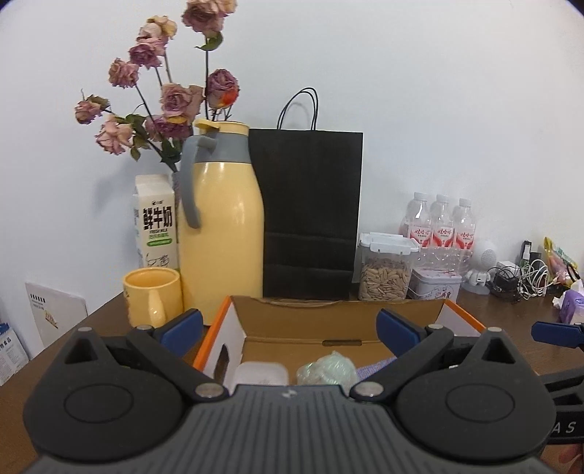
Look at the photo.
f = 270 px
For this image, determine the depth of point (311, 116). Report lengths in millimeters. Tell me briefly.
From the lens, point (311, 116) is about 568 mm away.
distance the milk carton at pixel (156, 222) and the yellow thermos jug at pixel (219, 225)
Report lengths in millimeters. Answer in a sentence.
The milk carton at pixel (156, 222) and the yellow thermos jug at pixel (219, 225) are 175 mm apart.
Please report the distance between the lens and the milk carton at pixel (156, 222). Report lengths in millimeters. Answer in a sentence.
The depth of the milk carton at pixel (156, 222) is 463 mm.
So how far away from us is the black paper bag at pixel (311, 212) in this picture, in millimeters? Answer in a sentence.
The camera is separated from the black paper bag at pixel (311, 212) by 508 mm.
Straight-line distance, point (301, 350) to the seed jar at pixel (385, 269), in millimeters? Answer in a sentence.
The segment joining point (301, 350) and the seed jar at pixel (385, 269) has a length of 238 mm.
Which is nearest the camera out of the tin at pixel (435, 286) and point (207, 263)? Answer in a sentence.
Comparing the tin at pixel (435, 286) with point (207, 263), the nearer to the camera is point (207, 263).
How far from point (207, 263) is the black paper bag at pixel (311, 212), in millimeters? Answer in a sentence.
Between the black paper bag at pixel (311, 212) and point (207, 263), the distance is 221 mm.
